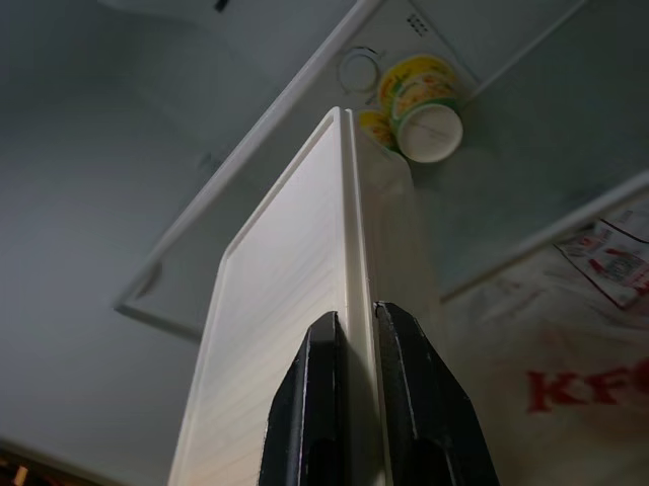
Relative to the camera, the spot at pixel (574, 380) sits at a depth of 32.3cm.
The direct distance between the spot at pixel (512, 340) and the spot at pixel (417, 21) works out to 33.4cm.
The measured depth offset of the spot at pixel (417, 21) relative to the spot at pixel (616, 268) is 7.9cm.
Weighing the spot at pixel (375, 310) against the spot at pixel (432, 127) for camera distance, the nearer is the spot at pixel (375, 310).
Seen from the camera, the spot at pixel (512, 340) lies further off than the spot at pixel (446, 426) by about 30.3cm.
